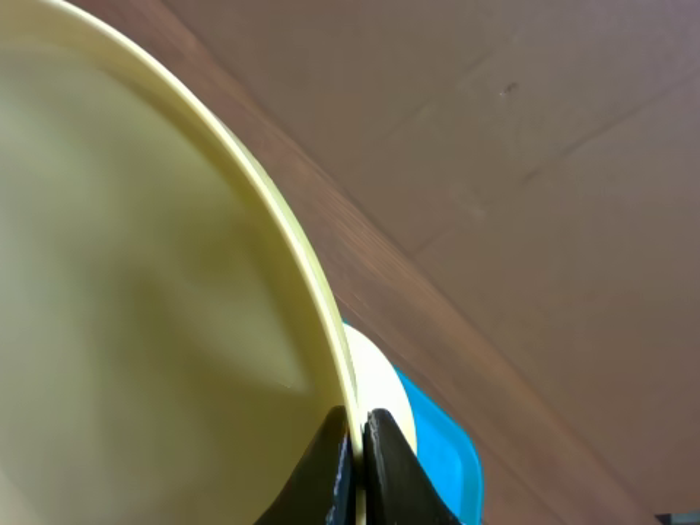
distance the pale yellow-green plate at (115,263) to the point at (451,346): 554 millimetres.
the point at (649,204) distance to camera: 534 millimetres.
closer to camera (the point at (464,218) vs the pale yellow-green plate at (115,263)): The pale yellow-green plate at (115,263).
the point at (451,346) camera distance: 632 millimetres.
